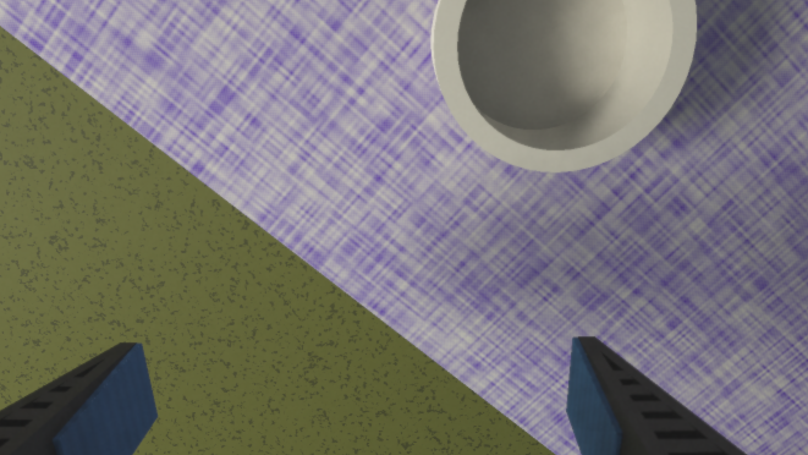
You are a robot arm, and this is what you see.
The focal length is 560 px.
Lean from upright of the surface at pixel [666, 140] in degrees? about 90°
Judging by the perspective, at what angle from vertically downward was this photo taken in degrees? about 20°
